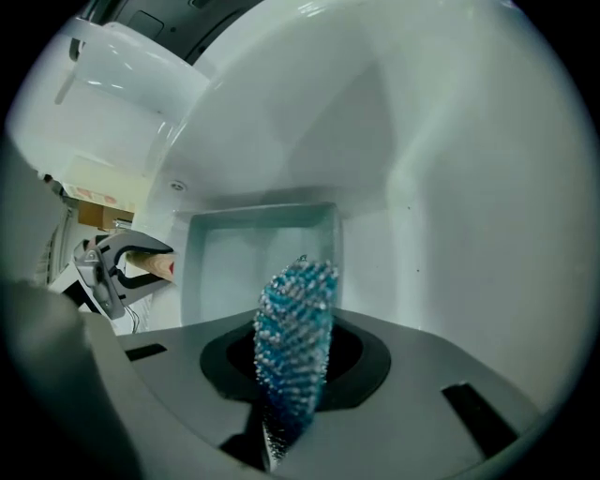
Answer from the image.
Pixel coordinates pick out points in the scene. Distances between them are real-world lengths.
Please determine how far apart the point at <263, 204> and the point at <274, 339> are. Round it. Answer in a sentence.
Answer:
They're about 15 centimetres apart.
Please determine how far apart the point at <350, 204> and the point at <374, 261> are. Round it. Answer in a sentence.
Answer:
They're about 6 centimetres apart.
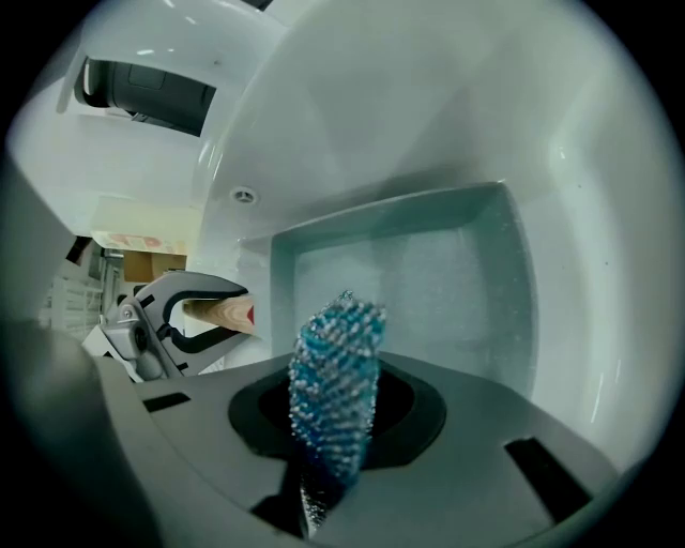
Please determine how far apart the point at <273, 191> and the point at <213, 227> are. Round it. Answer in a sentence.
Answer:
They're about 11 centimetres apart.
Please determine how far apart the point at <475, 322> and the point at <275, 271> are. Round it. Answer in a sentence.
Answer:
They're about 18 centimetres apart.
